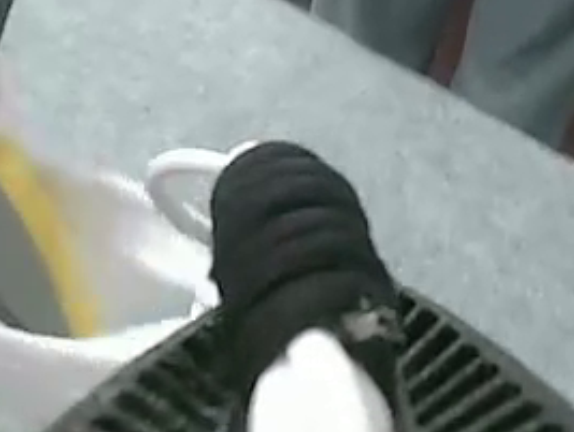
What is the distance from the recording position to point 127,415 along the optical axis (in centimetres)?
10.5

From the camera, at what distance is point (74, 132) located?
0.53 meters

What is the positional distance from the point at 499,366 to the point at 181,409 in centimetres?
3.5

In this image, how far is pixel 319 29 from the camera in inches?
25.17

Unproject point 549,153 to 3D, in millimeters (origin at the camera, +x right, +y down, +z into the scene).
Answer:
(157, -37, 571)

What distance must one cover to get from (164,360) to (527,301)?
1.275ft

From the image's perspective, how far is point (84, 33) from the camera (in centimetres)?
60.1

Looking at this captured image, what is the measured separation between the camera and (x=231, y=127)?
0.55m

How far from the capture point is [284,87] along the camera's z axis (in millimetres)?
588

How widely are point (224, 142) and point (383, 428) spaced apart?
43.9 centimetres

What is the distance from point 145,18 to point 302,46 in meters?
0.10

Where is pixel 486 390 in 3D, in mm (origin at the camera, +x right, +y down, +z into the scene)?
(22, 19, 106)

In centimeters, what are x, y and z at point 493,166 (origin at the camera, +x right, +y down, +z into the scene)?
(11.9, -2.8, 55.6)

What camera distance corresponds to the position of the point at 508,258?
0.50 m

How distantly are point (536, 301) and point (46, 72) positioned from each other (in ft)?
0.99

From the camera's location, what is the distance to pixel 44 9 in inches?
24.24

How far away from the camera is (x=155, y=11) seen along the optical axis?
2.065ft
